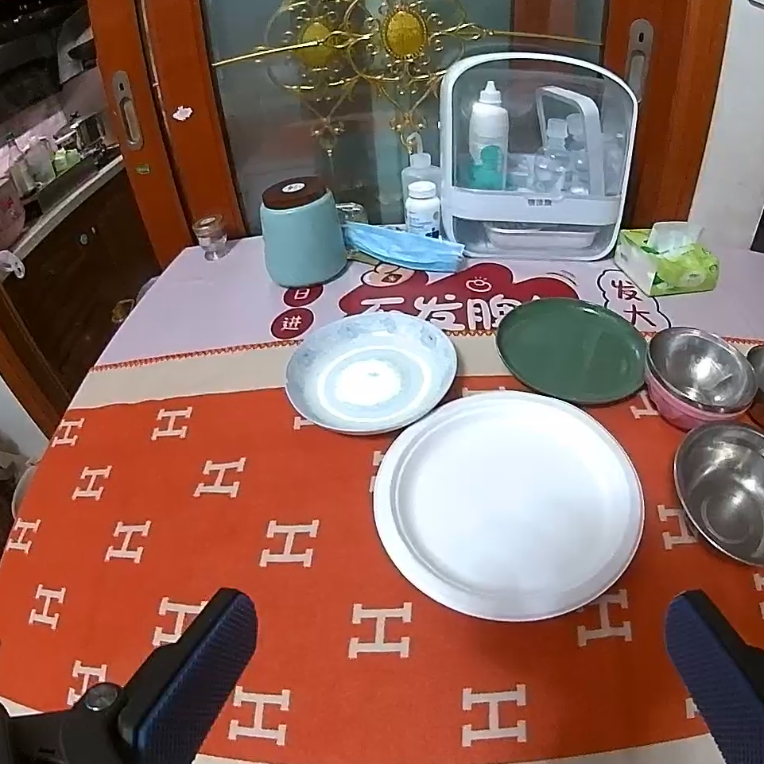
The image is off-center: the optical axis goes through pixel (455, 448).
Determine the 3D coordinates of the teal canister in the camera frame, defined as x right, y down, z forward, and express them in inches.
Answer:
(-7.8, -11.5, 22.0)
